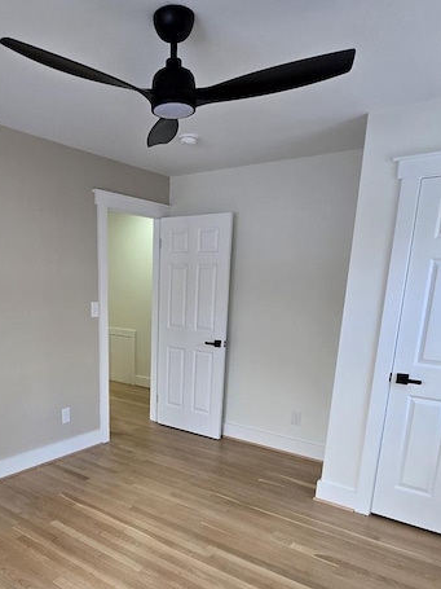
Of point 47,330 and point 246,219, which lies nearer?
point 47,330

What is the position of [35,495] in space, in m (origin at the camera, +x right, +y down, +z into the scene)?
(-1.28, 1.38, 2.67)

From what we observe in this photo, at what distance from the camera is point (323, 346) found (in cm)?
372

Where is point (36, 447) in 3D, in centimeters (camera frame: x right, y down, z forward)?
(-147, 122, 318)

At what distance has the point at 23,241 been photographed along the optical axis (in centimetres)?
316

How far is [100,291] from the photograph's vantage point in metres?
3.73

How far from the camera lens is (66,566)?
76.2 inches

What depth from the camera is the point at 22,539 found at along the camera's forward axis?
2.14m

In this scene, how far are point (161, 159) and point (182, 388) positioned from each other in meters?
2.04

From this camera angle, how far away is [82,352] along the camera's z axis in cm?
358

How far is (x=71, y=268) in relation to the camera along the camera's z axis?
351cm

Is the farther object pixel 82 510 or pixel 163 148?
pixel 163 148

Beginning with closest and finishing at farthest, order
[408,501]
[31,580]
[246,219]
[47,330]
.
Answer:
1. [31,580]
2. [408,501]
3. [47,330]
4. [246,219]

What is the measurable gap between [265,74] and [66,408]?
277 cm

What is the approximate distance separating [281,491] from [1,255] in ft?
8.49

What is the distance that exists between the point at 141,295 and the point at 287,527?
4.04 meters

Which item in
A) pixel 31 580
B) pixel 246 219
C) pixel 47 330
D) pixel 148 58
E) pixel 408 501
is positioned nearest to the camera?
pixel 31 580

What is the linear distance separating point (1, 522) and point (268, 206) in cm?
320

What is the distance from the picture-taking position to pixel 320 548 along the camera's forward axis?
91.7 inches

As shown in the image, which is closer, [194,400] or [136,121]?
[136,121]

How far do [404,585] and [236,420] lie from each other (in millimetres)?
2191

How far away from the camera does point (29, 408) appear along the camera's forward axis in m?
3.14

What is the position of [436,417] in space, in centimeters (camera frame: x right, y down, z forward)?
(126, 76, 265)
